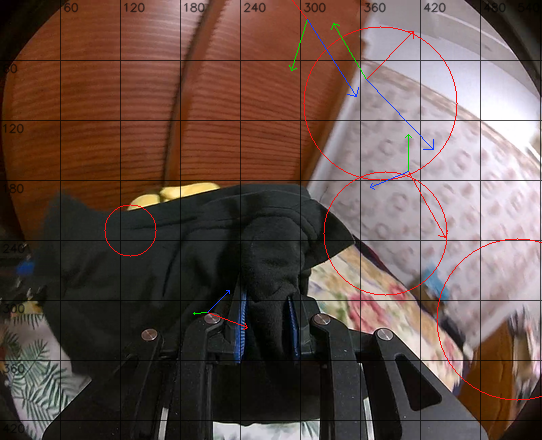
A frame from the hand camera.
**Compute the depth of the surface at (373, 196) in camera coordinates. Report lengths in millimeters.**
1668

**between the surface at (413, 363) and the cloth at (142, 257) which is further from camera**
cloth at (142, 257)

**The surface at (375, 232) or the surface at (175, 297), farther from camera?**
surface at (375, 232)

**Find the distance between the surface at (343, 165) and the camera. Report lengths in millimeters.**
1843

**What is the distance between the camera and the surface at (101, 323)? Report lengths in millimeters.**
107

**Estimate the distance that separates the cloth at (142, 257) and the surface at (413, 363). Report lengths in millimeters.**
173

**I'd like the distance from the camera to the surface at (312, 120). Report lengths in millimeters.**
919

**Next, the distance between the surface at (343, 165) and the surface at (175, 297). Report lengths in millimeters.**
1996

